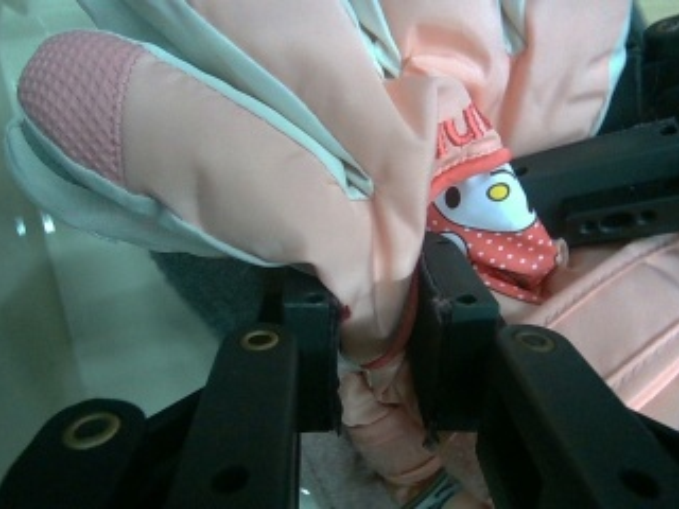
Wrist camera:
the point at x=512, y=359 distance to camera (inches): 2.5
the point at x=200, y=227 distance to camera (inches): 2.8
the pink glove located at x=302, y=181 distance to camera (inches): 2.8
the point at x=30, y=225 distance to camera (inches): 5.7
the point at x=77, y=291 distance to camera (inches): 5.8
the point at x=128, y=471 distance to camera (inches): 2.0
